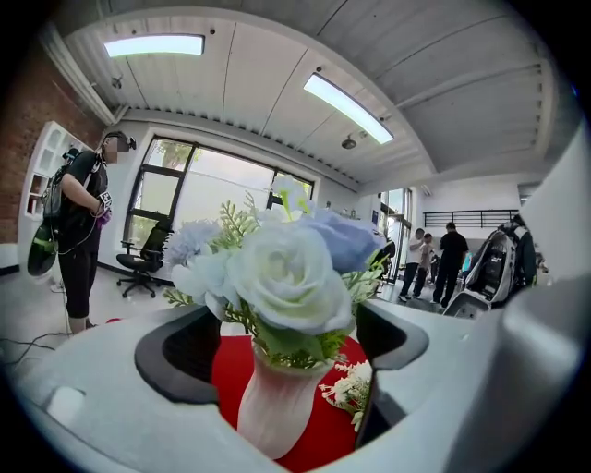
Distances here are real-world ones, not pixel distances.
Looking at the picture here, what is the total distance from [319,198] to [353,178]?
1130 mm

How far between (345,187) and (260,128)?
90.82 inches

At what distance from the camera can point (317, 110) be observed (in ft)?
4.965

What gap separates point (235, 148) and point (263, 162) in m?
0.619

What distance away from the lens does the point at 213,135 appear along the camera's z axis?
1985mm

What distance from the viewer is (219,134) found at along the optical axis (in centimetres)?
199.1

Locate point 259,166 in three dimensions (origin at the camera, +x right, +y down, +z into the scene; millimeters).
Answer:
(-683, -1406, 2691)

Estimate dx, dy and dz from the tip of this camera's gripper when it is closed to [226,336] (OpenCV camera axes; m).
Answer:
(-0.213, 0.270, 0.248)

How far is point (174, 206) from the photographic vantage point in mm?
2017

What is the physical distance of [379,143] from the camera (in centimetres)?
180.8

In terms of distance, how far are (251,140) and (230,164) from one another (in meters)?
0.636

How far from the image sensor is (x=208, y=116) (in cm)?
175.4

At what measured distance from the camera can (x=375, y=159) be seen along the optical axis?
221.9 cm

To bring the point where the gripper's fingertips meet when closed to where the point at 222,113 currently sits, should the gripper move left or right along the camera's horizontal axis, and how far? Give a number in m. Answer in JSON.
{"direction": "left", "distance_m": 1.138}

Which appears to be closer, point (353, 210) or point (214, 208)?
point (214, 208)

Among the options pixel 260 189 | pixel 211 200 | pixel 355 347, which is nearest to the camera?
pixel 355 347

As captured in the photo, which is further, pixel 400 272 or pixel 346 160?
pixel 400 272

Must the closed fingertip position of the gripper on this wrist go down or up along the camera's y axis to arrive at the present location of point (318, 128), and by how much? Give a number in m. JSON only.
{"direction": "up", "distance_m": 1.715}

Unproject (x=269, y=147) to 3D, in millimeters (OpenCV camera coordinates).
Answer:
(-424, -1623, 2337)

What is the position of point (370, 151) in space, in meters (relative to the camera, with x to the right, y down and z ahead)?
(1.398, -1.466, 2.075)

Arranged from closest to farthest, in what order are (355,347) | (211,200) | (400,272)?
(355,347)
(211,200)
(400,272)

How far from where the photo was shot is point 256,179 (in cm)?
267.8

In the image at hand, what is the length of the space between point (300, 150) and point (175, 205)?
2549 millimetres

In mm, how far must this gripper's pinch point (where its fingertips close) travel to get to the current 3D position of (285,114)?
2398

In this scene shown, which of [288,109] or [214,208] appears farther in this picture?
[214,208]

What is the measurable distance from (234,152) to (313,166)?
1.640 metres

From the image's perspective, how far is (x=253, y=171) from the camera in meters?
2.650
